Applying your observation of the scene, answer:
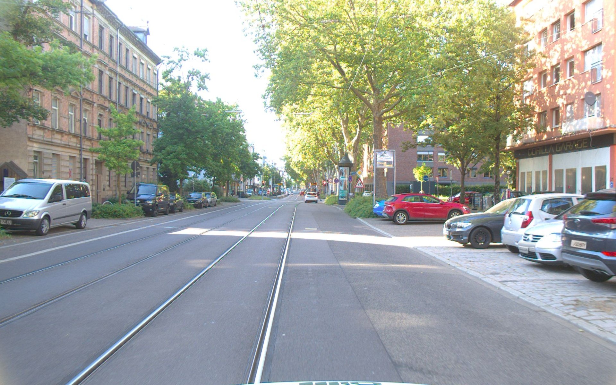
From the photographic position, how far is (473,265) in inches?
455

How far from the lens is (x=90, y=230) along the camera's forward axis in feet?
66.6

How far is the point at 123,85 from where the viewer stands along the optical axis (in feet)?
152

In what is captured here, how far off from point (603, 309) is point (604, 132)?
25695 mm

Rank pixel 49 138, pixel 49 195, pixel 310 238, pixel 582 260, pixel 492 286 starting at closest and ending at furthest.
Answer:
pixel 582 260, pixel 492 286, pixel 310 238, pixel 49 195, pixel 49 138

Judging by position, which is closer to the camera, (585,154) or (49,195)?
(49,195)

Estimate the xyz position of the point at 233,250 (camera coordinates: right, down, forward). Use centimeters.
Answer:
(-206, 151, 1336)

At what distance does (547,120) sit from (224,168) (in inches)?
1470

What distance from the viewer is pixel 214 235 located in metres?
17.4

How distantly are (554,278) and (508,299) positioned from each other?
6.86 ft

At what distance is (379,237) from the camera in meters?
18.9

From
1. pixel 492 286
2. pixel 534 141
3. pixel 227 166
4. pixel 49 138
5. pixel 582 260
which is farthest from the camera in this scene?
pixel 227 166

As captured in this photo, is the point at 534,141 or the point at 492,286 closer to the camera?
the point at 492,286

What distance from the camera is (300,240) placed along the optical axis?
16.2m

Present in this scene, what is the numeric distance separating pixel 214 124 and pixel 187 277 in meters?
35.4

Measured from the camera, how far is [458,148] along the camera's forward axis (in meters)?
42.8

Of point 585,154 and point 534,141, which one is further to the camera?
point 534,141

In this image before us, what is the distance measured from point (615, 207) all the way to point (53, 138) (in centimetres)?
3298

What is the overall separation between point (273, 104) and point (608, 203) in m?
30.0

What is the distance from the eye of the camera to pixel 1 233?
16.4 m

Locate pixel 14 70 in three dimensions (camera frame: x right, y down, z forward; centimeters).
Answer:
(-970, -368, 1685)

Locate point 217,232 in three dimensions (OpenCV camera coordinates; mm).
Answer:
(-3474, 1484, 18832)

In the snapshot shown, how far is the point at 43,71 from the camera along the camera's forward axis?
16.3m
